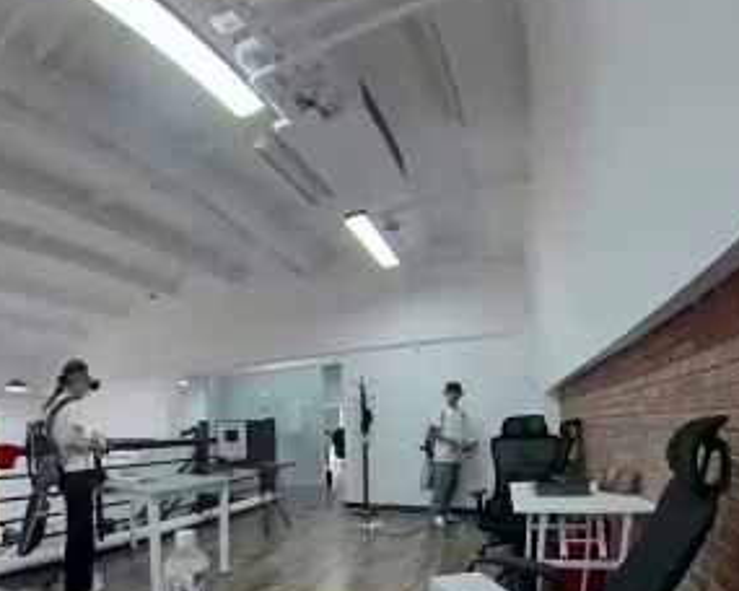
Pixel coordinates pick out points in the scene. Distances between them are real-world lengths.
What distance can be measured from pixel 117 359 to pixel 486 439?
529.3cm

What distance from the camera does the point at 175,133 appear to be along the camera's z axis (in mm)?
2987

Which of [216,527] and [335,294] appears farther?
[335,294]

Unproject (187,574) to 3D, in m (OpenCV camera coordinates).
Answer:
(-0.250, 0.407, 0.434)

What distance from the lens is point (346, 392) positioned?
5.22 metres

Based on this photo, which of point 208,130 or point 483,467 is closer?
point 208,130

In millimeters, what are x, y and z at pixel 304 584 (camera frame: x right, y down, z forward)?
(-341, 1979, 2225)

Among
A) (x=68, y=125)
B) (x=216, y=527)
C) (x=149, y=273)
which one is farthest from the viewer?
(x=149, y=273)

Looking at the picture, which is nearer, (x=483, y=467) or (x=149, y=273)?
(x=483, y=467)

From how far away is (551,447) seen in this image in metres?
2.90

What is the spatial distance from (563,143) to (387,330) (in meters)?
3.52

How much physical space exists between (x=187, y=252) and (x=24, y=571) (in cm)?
419.6

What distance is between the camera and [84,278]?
4768mm

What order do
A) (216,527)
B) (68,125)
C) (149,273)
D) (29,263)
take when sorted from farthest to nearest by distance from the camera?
(149,273), (29,263), (216,527), (68,125)

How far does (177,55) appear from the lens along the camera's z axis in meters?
1.74

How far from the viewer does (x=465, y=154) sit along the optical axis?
3394 millimetres

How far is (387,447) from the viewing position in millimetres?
4827

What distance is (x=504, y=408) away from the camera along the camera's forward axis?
4580 mm

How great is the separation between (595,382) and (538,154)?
1.57 metres

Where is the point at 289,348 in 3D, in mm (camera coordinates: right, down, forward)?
(-1130, 740, 5583)

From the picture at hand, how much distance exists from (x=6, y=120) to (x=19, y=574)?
12.079 ft

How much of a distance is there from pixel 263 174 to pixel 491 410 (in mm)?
3556

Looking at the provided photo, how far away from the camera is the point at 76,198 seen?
3420mm
